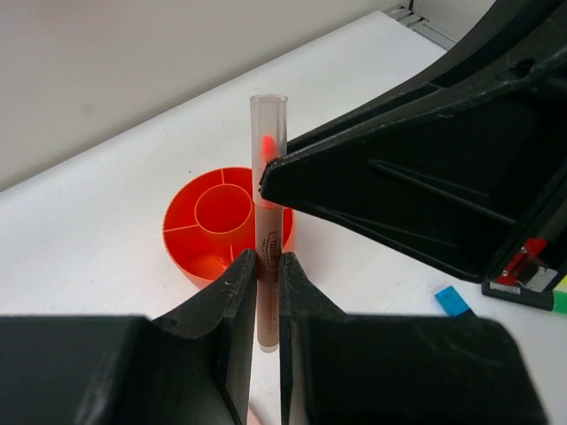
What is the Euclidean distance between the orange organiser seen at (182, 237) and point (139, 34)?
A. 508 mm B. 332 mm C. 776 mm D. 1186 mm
B
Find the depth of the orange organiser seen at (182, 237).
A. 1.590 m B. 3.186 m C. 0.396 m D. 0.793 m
C
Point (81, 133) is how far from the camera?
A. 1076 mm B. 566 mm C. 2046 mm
B
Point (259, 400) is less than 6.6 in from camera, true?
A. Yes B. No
B
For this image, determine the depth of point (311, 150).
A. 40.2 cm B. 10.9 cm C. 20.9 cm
B
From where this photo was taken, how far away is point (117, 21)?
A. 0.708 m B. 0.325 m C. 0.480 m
C
